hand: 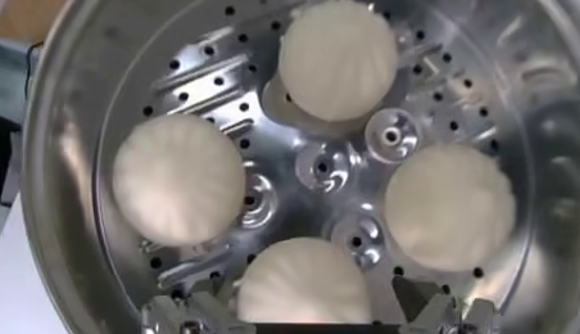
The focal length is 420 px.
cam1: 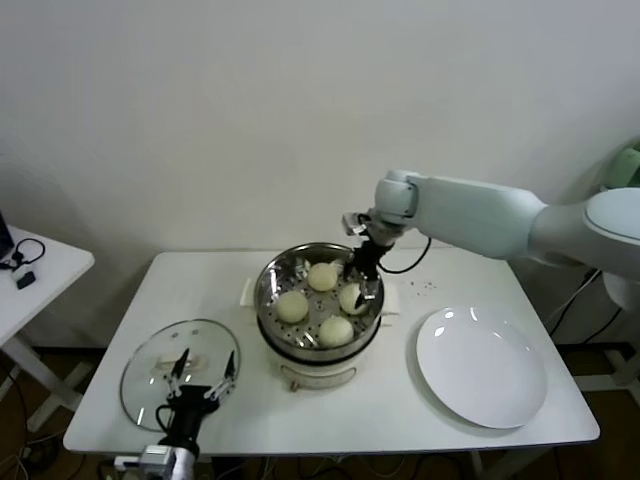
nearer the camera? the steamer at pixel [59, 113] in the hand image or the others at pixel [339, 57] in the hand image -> The steamer.
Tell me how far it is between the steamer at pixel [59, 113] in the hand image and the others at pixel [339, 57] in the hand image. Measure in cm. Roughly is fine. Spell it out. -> Fifteen centimetres.
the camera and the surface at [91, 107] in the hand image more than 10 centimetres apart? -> Yes.
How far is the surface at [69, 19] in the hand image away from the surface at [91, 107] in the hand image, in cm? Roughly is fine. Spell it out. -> Five centimetres.
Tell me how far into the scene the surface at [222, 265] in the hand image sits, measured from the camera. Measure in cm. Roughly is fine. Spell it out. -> Twenty-six centimetres.
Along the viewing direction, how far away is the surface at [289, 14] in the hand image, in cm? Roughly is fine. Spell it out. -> Thirty centimetres.
